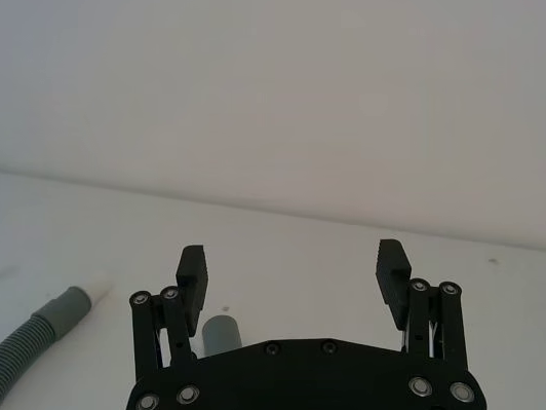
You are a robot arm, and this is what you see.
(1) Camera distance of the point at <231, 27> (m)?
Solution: 0.357 m
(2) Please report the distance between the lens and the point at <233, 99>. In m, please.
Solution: 0.395 m
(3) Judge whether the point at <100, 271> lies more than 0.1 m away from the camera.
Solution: yep
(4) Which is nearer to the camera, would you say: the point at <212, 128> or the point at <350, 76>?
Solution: the point at <350, 76>
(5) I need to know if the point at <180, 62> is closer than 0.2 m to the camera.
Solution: nope
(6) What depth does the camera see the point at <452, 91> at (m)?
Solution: 0.345 m
